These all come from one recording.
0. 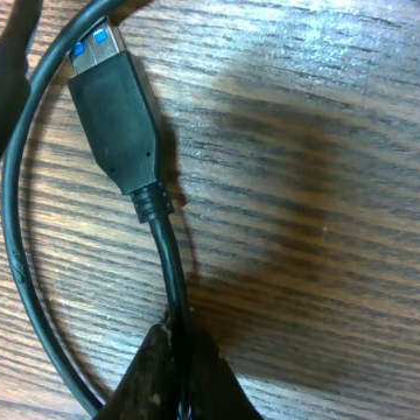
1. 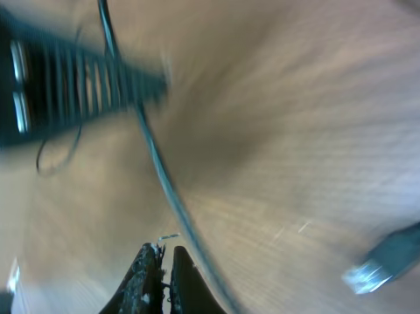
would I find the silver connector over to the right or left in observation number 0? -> left
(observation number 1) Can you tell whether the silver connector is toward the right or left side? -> right
